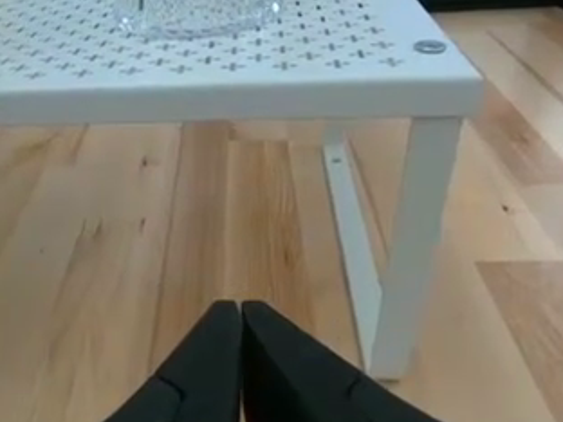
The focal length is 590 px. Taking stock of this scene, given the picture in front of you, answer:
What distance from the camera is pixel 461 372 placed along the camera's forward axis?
290 millimetres

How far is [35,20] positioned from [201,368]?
23.6 cm

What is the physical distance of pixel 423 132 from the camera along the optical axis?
0.678ft

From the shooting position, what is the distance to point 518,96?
0.554 meters

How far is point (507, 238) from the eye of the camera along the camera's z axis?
0.377 meters

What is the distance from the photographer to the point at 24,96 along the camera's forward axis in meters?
0.185

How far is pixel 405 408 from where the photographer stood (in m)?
0.069

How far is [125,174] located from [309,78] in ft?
0.887

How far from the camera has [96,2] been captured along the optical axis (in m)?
0.279

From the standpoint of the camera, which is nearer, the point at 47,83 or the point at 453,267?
the point at 47,83

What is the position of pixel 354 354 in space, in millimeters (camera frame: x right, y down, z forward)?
(35, 71, 294)

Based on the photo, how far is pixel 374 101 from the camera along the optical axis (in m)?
0.195

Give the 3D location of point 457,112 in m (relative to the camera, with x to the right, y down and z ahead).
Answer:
(0.055, -0.031, 0.198)

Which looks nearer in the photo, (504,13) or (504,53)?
(504,53)

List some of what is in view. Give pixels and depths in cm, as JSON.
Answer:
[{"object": "white perforated shelf", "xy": [329, 44], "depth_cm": 21.4}]

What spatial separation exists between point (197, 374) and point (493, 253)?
1.052 feet

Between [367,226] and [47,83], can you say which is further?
[367,226]

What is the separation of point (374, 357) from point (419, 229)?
76 millimetres
